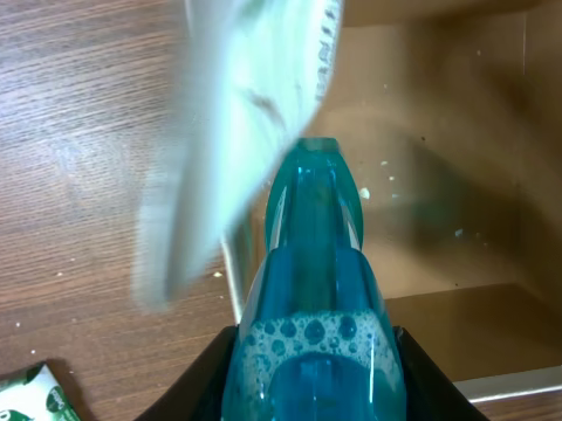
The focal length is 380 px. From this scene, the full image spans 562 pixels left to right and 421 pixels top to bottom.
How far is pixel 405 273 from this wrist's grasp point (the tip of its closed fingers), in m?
0.182

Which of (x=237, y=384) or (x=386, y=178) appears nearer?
(x=237, y=384)

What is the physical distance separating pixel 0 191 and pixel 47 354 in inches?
4.63

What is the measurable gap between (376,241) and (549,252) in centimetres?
10.7

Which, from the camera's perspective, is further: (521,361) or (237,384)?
(521,361)

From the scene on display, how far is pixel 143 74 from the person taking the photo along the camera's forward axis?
9.22 inches

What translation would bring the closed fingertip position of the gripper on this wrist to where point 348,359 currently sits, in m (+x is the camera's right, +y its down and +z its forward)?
(0.003, -0.009, -0.031)

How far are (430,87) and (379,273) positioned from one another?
4.99 inches

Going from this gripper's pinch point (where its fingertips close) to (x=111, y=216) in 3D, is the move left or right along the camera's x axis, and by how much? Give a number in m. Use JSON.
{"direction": "left", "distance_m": 0.117}

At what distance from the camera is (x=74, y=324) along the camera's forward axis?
10.84 inches

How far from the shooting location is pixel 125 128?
9.53 inches

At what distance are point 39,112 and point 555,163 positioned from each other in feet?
1.007

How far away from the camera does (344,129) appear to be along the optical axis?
236 millimetres

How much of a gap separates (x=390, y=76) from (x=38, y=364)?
1.018 feet

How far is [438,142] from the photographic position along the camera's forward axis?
23.6cm

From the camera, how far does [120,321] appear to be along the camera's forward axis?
274 millimetres

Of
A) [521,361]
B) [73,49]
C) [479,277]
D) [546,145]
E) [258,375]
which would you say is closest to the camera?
[258,375]

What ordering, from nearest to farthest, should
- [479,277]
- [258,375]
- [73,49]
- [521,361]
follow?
[258,375]
[521,361]
[73,49]
[479,277]

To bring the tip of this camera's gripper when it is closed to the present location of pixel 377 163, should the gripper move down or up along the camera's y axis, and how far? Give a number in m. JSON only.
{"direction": "up", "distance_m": 0.065}

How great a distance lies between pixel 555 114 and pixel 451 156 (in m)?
0.062

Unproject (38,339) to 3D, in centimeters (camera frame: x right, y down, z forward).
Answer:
(-16.8, 9.0, 27.9)

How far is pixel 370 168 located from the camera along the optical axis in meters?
0.241

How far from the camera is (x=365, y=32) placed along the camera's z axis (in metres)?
0.222

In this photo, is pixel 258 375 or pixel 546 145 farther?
pixel 546 145

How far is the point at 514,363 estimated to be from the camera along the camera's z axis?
0.182m

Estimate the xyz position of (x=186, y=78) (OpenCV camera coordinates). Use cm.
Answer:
(-5.6, -7.9, 23.4)

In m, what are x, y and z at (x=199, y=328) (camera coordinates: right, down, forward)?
(-0.057, 0.083, 0.273)
